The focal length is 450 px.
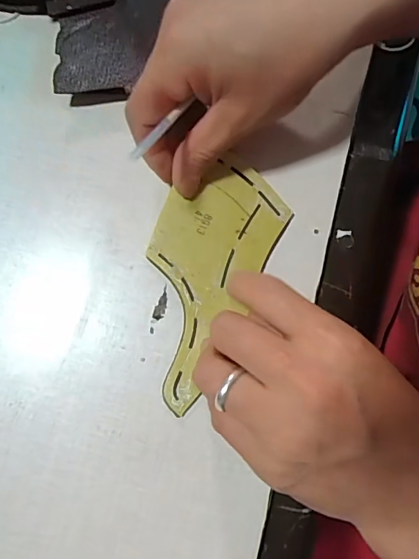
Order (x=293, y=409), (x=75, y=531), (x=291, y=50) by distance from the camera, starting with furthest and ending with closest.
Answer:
(x=75, y=531), (x=291, y=50), (x=293, y=409)

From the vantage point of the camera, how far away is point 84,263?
267 millimetres

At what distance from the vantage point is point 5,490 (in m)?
0.245

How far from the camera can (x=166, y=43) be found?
0.207 m

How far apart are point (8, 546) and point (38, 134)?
0.239 meters

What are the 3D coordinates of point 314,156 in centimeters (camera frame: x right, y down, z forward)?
(6.5, -7.6, 27.6)

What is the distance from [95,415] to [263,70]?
20.0 centimetres

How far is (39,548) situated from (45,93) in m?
0.269

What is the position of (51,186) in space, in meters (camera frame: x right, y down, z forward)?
(-0.098, -0.058, 0.277)

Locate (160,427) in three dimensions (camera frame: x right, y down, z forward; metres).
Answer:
(-0.027, 0.083, 0.250)

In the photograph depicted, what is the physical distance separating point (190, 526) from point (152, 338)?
10.3 cm

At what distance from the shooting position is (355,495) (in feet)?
0.608

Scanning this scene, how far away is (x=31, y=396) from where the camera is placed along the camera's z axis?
254 mm

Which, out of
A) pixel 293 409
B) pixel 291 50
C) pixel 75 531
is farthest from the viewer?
pixel 75 531

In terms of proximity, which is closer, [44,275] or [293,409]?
[293,409]

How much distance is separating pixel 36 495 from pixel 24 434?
3.3 cm

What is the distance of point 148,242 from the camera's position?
267 millimetres

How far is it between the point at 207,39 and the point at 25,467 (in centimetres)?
23.8

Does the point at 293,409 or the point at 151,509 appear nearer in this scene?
the point at 293,409

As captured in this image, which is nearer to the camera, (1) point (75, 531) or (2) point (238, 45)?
(2) point (238, 45)

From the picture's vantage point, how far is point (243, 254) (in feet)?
0.869

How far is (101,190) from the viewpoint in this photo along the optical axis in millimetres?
276

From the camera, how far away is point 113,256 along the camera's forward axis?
268mm
